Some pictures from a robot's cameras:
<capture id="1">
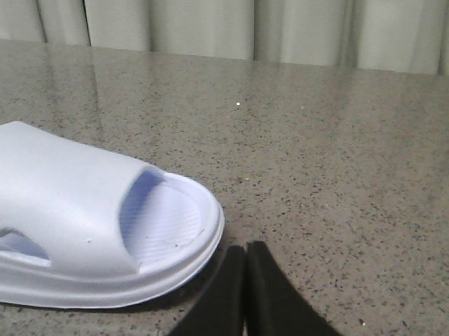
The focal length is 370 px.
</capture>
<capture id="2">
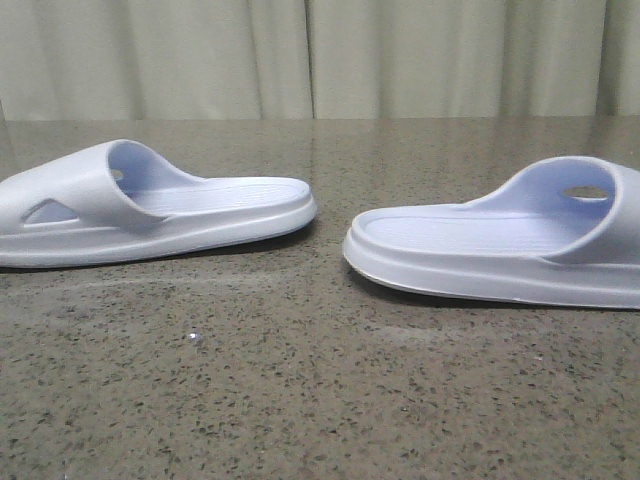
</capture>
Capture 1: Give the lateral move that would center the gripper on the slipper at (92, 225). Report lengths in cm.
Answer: 6.5 cm left
